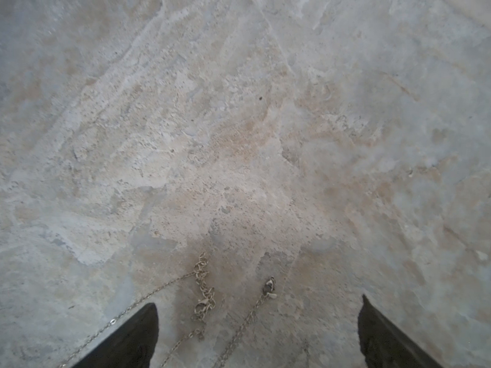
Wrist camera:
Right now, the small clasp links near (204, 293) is three centimetres from the gripper tips.
